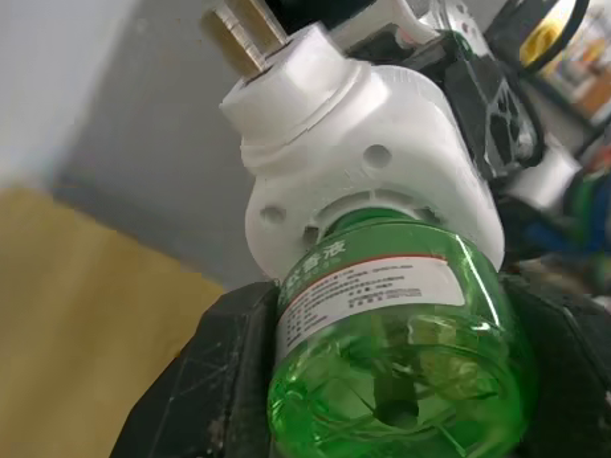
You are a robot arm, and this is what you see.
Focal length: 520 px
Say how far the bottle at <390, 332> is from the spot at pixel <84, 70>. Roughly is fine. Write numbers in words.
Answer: sixty-six centimetres
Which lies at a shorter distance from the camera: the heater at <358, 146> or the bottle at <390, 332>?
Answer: the bottle
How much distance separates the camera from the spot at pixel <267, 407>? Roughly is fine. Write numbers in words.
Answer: eight centimetres
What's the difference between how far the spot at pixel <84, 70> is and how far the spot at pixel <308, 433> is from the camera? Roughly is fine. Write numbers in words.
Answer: fifty-six centimetres
